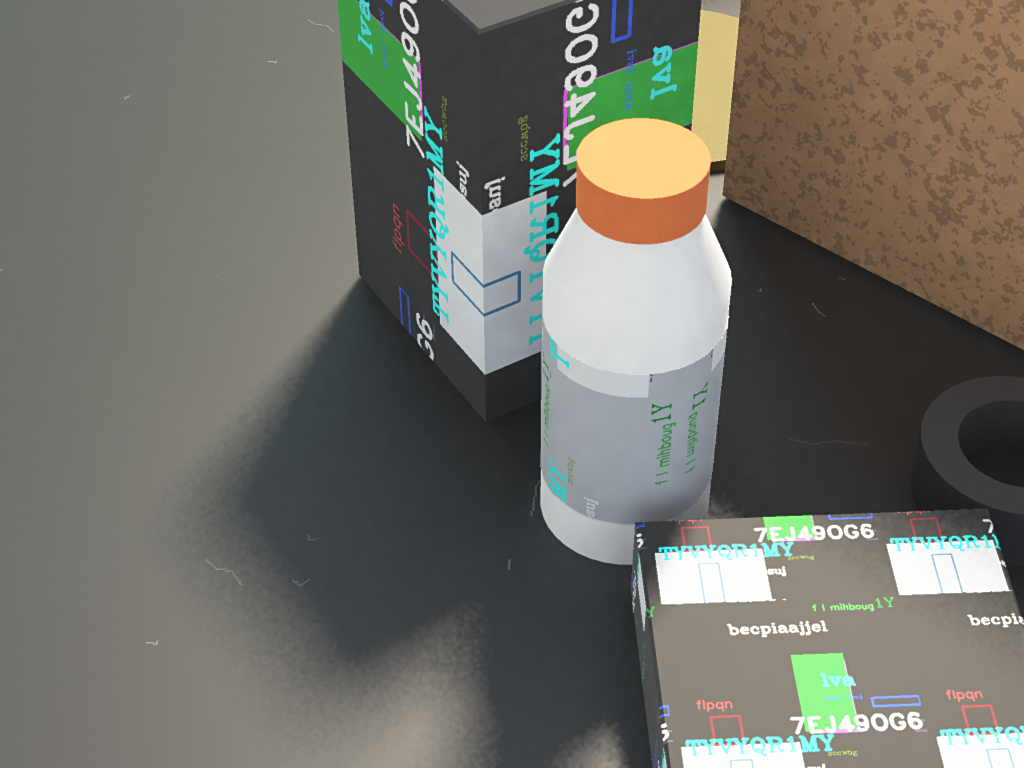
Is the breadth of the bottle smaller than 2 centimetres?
No.
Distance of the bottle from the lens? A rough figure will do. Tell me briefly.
Estimated at 42 centimetres.
